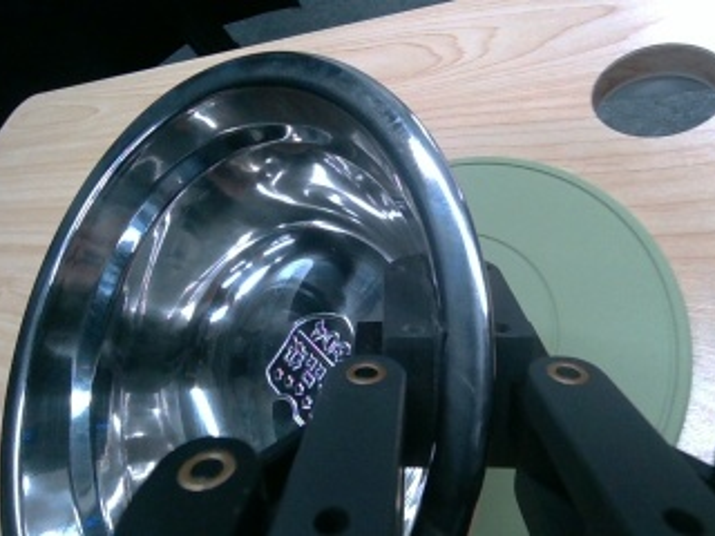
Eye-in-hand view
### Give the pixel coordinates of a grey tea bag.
There isn't a grey tea bag in this view.

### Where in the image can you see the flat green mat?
(582, 302)

